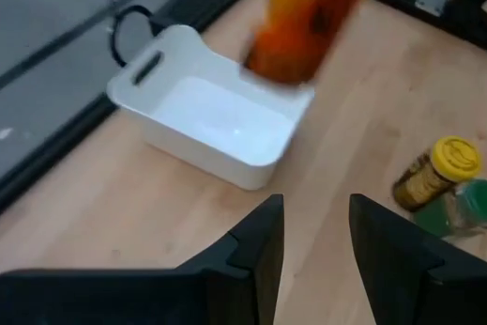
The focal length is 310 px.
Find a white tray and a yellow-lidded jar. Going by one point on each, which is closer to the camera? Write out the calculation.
White tray: at (219, 117), depth ≈ 40.8 cm
Yellow-lidded jar: at (448, 165), depth ≈ 29.8 cm
Compare the depths: 29.8 < 40.8
Answer: yellow-lidded jar
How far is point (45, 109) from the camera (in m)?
1.308
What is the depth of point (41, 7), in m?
1.601
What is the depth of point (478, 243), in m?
0.377
